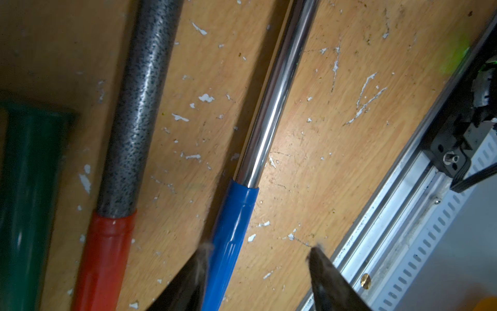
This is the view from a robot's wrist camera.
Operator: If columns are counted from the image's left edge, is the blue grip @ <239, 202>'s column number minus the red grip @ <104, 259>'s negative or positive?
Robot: positive
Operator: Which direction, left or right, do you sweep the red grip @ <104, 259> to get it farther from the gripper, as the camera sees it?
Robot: left
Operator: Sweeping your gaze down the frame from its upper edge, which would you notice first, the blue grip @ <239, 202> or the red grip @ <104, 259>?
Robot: the blue grip
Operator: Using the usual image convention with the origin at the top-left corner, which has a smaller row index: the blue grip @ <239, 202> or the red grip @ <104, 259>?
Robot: the blue grip
